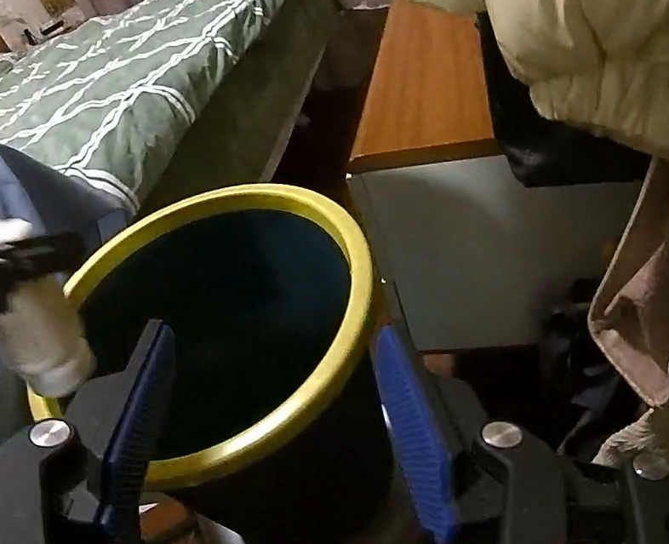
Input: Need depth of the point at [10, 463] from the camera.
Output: 6.6 centimetres
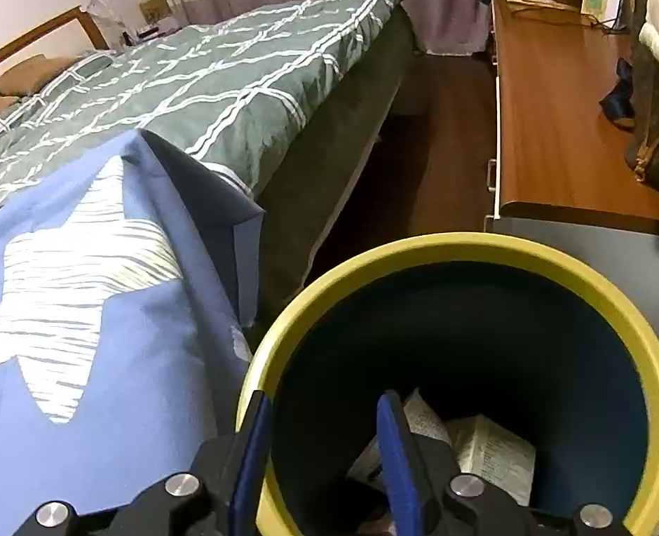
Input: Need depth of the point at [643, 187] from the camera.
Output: 45.3 centimetres
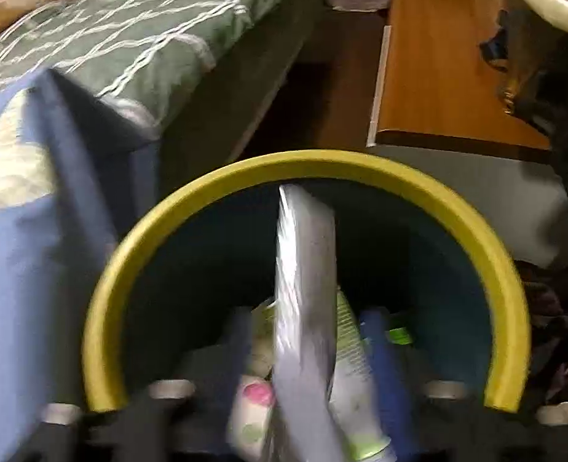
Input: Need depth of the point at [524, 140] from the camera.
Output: 42.3 centimetres
